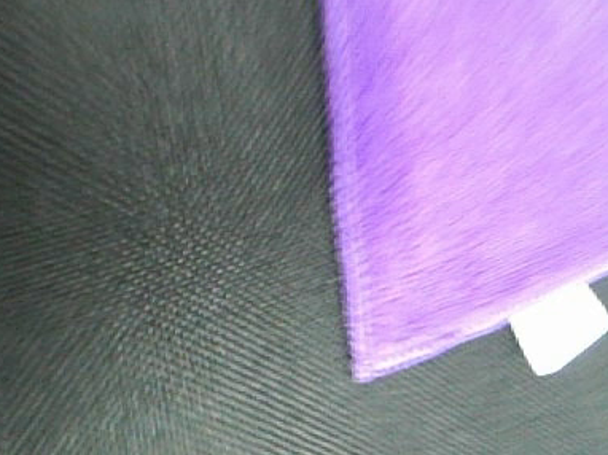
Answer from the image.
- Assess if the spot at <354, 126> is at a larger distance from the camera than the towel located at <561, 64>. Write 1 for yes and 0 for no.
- 0
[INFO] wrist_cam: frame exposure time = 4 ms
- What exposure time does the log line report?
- The log line reports an exposure time of 4 ms.
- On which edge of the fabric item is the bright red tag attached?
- The tag is attached to the lower edge, but it is white rather than red.
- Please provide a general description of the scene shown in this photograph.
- A purple, soft-looking cloth with a stitched edge lies on a dark, finely textured surface. One corner of the cloth points toward the bottom of the image, and a white tag protrudes from its lower edge. The image is somewhat blurred.
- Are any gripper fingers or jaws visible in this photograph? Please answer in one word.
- No
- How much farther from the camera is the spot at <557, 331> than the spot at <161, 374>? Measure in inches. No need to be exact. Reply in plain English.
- Taking the spot at <161, 374> as the reference, the spot at <557, 331> is farther away by 2 in.
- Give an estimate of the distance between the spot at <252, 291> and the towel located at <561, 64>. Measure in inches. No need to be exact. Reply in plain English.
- The distance of the spot at <252, 291> from the towel located at <561, 64> is about 3 in.
